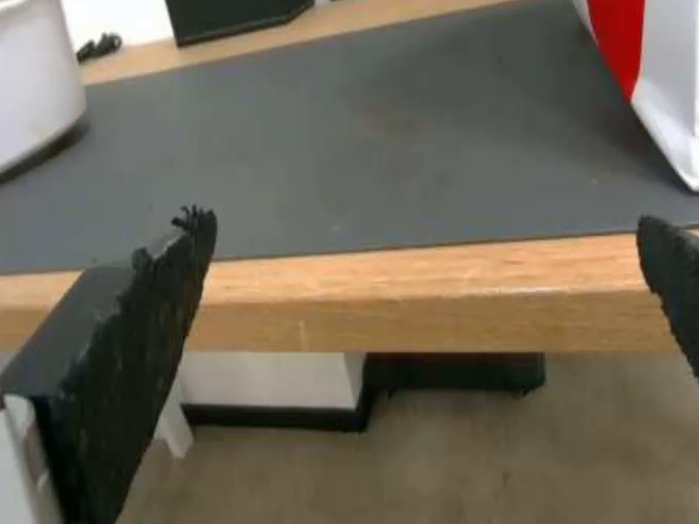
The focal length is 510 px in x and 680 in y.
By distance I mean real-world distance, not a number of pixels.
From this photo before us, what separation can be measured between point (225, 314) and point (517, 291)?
148 millimetres

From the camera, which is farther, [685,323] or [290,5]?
[290,5]

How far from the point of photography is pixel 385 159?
0.331 metres

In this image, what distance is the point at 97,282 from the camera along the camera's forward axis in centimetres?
9.5

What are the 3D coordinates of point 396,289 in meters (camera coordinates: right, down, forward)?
(0.023, 0.009, 0.239)

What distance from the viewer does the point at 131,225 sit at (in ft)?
1.149

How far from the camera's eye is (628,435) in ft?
3.401

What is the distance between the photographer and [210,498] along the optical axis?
1.227 m

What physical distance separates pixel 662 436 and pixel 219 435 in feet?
3.437

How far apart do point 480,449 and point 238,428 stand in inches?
24.68

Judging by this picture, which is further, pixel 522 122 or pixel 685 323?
pixel 522 122

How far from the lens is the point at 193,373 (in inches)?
54.86

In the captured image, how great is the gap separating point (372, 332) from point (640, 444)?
99.9 cm

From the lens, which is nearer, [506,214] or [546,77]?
[506,214]

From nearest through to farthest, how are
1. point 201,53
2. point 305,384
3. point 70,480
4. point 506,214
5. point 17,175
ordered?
point 70,480
point 506,214
point 17,175
point 201,53
point 305,384

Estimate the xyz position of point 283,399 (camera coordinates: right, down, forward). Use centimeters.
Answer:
(-16.6, 26.3, 133.5)

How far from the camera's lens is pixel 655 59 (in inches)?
8.62

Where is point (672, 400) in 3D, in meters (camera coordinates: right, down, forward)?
(0.708, 0.229, 1.069)

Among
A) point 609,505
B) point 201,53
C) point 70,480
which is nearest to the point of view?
point 70,480

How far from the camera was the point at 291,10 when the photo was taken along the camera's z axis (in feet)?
2.567

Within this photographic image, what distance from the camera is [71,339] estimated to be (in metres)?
0.083

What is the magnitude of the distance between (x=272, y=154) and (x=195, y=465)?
1.081 meters

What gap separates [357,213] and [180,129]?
0.857 ft
